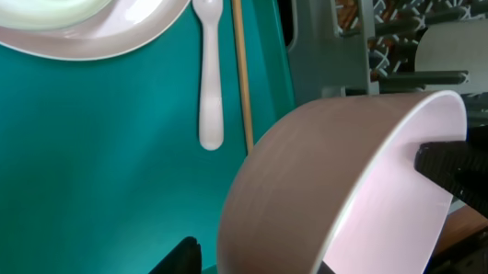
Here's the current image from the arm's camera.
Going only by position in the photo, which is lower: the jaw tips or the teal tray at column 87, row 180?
In the photo, the jaw tips appear lower than the teal tray at column 87, row 180.
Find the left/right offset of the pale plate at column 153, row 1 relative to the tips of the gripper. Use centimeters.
6.8 centimeters left to line up with the pale plate at column 153, row 1.
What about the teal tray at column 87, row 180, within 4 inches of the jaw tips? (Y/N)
N
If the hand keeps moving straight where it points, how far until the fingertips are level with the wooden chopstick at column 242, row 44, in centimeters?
19.9 centimeters in the pointing direction.
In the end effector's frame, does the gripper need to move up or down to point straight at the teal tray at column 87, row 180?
In the gripper's own frame, pointing straight at the teal tray at column 87, row 180 requires the gripper to move down.
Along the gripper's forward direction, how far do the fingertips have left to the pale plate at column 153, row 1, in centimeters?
The pale plate at column 153, row 1 is 17.8 centimeters ahead.
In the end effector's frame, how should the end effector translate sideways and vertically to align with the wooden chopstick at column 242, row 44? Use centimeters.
To center the wooden chopstick at column 242, row 44 on the tool axis, the gripper moves 0.1 centimeters left and 3.7 centimeters up.
